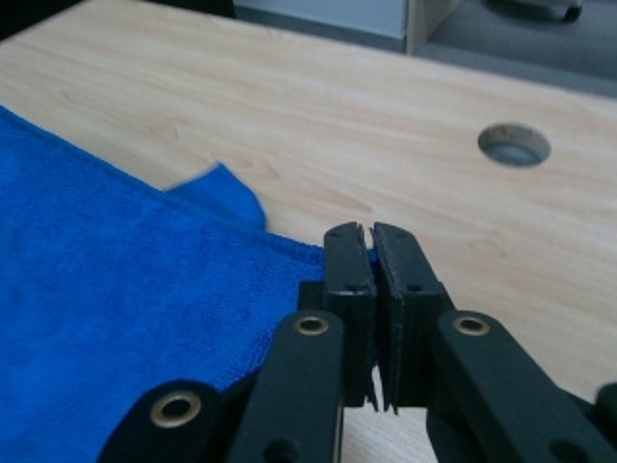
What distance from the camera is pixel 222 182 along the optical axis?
11.53 inches

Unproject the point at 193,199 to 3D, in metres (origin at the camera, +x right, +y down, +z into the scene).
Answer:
(-0.076, -0.021, 0.282)

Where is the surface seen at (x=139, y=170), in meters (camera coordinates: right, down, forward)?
(-0.125, -0.045, 0.316)

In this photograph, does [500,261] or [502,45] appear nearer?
[500,261]

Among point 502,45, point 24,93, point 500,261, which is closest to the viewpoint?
point 500,261

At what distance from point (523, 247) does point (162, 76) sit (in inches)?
13.72

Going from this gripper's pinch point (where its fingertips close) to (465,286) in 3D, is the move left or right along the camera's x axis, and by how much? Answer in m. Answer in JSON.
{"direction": "right", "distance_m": 0.071}

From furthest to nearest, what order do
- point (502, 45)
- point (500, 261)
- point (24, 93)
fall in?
point (502, 45)
point (24, 93)
point (500, 261)

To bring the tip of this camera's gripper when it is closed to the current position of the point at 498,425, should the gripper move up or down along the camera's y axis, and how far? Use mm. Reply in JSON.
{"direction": "down", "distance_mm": 16}

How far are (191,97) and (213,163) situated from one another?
9.7cm

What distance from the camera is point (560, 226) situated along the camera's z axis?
0.792 ft

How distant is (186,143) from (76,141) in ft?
0.314

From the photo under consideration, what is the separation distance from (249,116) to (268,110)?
17 mm

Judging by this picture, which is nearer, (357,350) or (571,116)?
(357,350)

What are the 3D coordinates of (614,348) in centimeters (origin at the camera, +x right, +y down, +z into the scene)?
(14.7, 5.6, 19.3)

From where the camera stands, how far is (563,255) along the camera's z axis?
22.9 cm

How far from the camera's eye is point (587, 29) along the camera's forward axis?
58.00 inches

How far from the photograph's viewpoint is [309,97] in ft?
1.170

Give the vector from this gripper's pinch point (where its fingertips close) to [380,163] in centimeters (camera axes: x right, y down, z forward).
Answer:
(3.7, -5.5, 18.2)

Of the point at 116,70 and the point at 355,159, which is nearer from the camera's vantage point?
the point at 355,159

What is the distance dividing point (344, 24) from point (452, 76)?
4.428 feet

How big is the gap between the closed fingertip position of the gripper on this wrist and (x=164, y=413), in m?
0.067

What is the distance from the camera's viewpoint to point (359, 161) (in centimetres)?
29.8

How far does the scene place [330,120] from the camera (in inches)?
13.08

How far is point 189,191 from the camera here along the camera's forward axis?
0.946 feet

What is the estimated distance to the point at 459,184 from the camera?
27.2 cm

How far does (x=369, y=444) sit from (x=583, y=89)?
1465 millimetres
